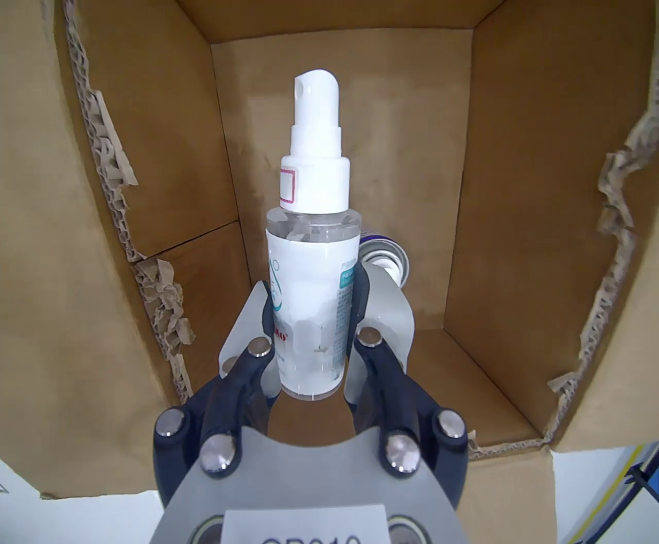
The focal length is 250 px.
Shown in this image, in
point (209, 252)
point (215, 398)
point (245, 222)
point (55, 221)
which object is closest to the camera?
point (215, 398)

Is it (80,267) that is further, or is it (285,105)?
(285,105)

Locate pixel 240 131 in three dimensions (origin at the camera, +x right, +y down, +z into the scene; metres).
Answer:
(-0.072, -0.123, 0.214)

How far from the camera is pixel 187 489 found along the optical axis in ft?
0.17

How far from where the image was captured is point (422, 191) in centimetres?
23.6

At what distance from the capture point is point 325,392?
0.12 metres

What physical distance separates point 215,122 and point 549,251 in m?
0.26

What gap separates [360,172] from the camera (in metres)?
0.23

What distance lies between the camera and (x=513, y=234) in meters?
0.17

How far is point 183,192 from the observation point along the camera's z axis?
148 millimetres

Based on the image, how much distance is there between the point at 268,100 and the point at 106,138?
15.2 cm

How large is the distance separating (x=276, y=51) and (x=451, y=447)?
0.27 meters

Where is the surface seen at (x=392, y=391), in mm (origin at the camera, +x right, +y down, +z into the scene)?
(20, 33, 68)

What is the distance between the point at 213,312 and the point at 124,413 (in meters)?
0.07

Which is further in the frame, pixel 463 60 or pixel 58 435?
pixel 463 60

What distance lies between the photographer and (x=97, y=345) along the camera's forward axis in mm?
110

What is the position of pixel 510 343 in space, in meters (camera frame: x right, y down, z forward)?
(0.144, 0.055, 0.183)

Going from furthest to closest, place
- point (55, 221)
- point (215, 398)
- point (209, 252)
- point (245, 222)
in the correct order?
point (245, 222), point (209, 252), point (55, 221), point (215, 398)

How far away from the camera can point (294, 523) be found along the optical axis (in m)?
0.04

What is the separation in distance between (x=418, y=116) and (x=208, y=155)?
0.596 ft

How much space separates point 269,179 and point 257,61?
0.09m

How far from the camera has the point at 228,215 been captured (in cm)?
21.7

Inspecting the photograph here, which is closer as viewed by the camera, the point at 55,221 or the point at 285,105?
the point at 55,221
